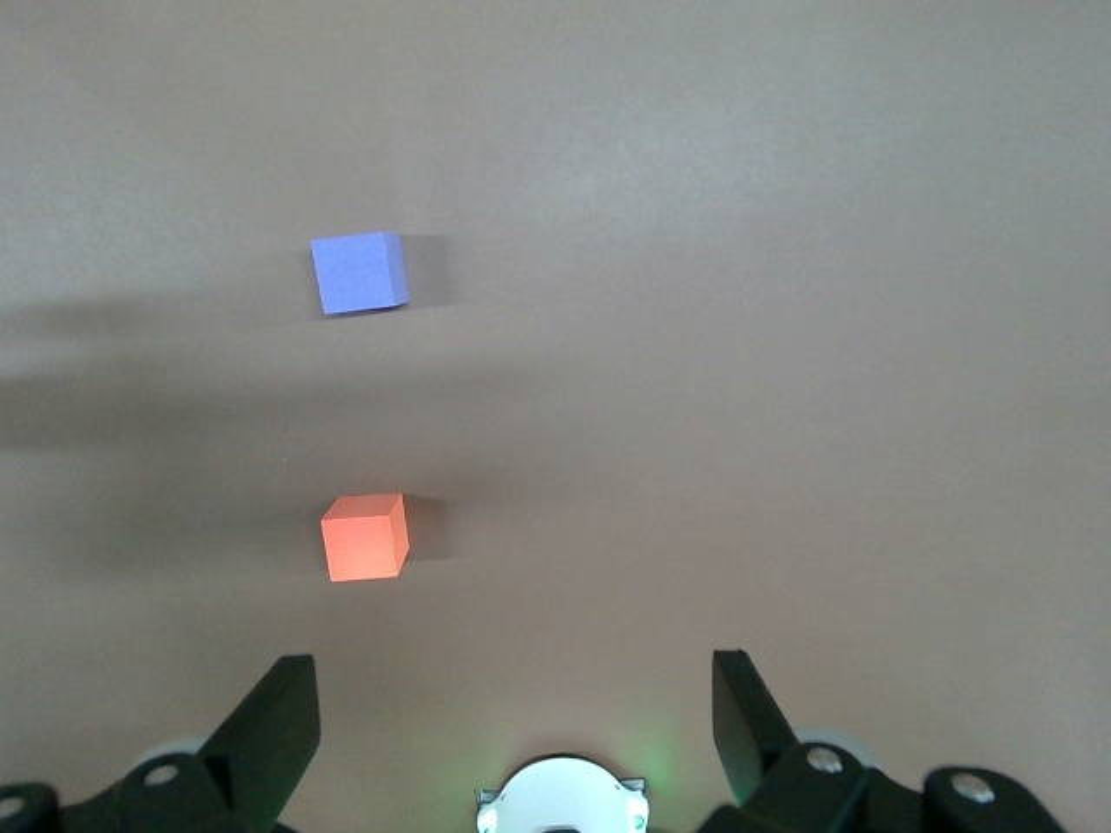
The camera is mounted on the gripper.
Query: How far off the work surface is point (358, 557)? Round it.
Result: 6 centimeters
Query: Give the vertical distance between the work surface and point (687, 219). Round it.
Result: 0 centimeters
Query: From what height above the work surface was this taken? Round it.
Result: 62 centimeters
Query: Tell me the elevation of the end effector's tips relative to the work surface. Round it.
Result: 47 centimeters
